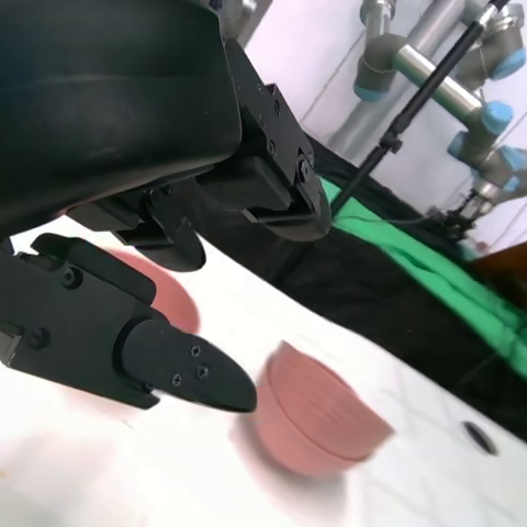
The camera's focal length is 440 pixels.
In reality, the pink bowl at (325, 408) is 1.9 inches wide.
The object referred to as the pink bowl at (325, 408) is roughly 4.2 inches long.
